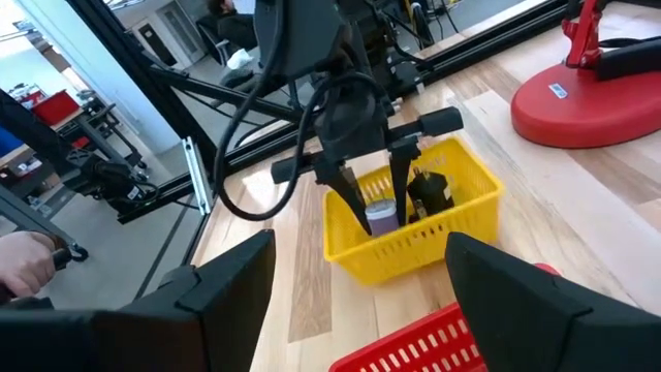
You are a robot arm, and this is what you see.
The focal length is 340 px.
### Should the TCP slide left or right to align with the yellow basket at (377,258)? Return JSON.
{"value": "right"}

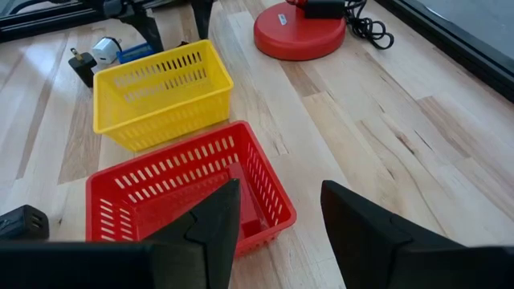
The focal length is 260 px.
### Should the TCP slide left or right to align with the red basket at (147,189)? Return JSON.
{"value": "left"}

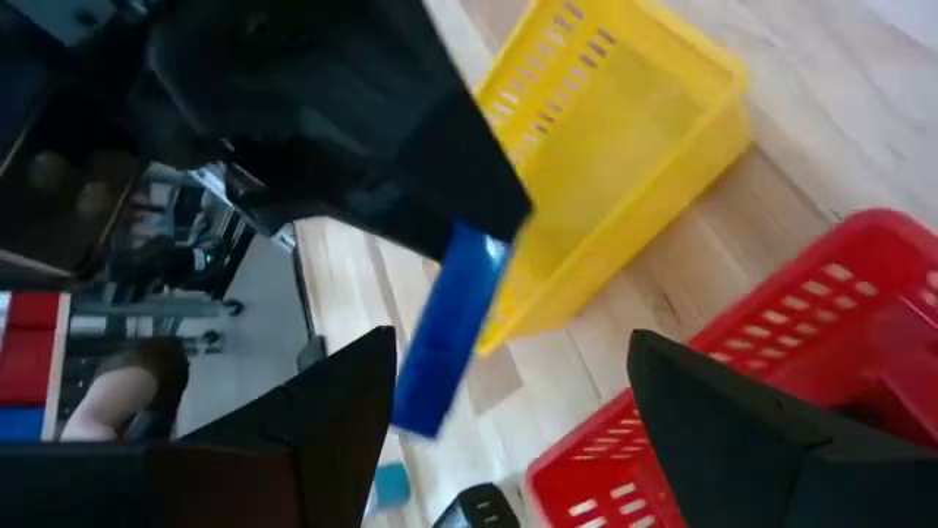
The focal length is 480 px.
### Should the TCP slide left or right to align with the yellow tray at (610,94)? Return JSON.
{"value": "right"}

